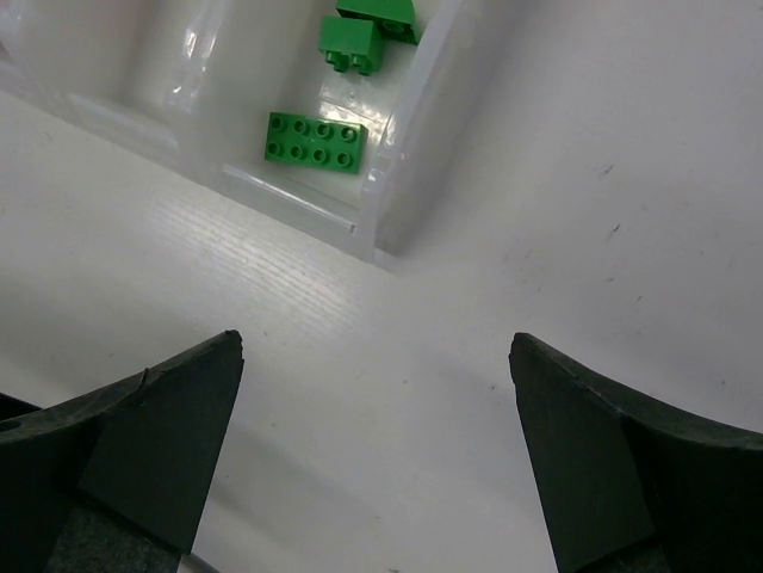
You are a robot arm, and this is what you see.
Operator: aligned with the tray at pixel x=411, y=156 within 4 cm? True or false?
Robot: true
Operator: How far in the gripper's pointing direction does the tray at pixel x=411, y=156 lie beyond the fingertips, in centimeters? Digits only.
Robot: 12.4
